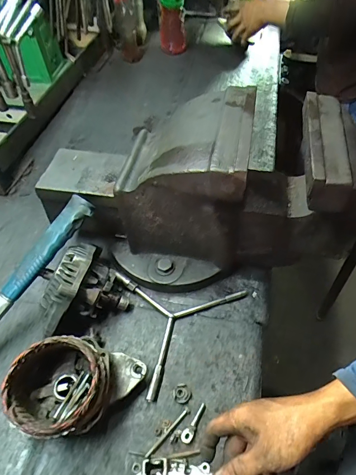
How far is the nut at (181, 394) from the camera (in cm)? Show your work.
Opposite edges: (182, 383), (182, 404)
True size across the line of sight ≈ 3.1 cm
Apparent size = 404 - 383 = 21 px
Focal length ≈ 340 px
Distance = focal length × true size / apparent size = 340 × 3.1 / 21 = 50.2 cm
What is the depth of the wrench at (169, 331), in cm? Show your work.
Opposite edges: (130, 291), (247, 291)
True size across the line of sight ≈ 19.6 cm
Apparent size = 247 - 130 = 117 px
Distance = focal length × true size / apparent size = 340 × 19.6 / 117 = 57.0 cm
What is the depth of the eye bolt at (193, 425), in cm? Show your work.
Opposite edges: (202, 402), (185, 444)
True size across the line of sight ≈ 6.3 cm
Apparent size = √((202 - 185)² + (444 - 402)²) = 45 px
Distance = focal length × true size / apparent size = 340 × 6.3 / 45 = 47.6 cm
